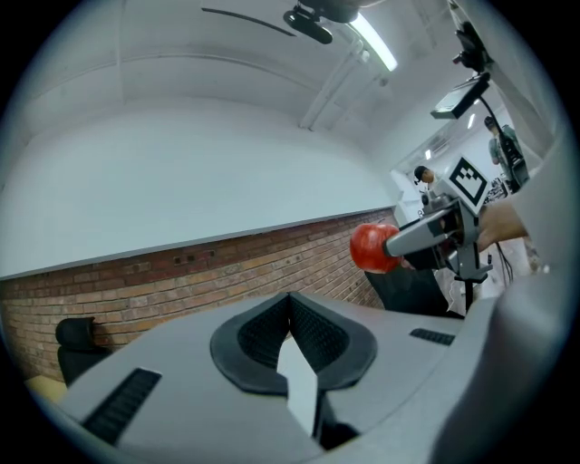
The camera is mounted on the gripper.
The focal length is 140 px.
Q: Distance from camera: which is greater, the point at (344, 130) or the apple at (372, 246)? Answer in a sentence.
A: For the point at (344, 130) versus the apple at (372, 246), the deeper object is the point at (344, 130).
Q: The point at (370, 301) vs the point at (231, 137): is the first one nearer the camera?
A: nope
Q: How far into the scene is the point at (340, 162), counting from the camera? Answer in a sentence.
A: Relative to the camera, the point at (340, 162) sits at a depth of 164.7 cm.
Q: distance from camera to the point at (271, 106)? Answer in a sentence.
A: Along the camera's viewing axis, the point at (271, 106) is 135.9 cm out.
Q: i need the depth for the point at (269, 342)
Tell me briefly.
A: The depth of the point at (269, 342) is 8.2 cm.
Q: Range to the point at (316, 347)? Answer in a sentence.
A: Measured from the camera, the point at (316, 347) is 7.5 cm away.
